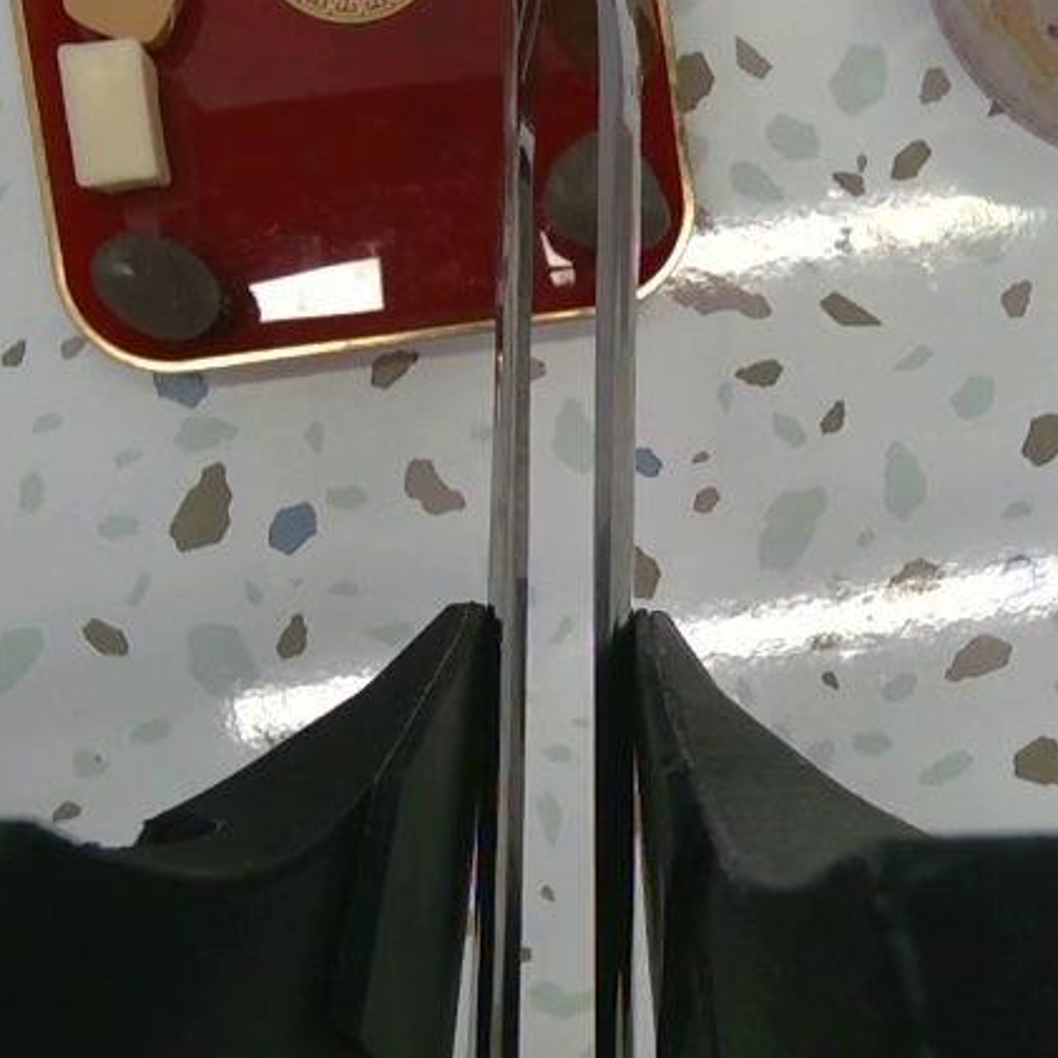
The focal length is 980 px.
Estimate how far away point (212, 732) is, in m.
0.278
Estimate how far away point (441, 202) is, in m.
0.274
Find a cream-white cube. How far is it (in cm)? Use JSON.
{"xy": [106, 79], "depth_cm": 25.0}
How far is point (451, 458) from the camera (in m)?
0.279
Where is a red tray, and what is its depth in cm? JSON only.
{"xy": [330, 141], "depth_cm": 27.2}
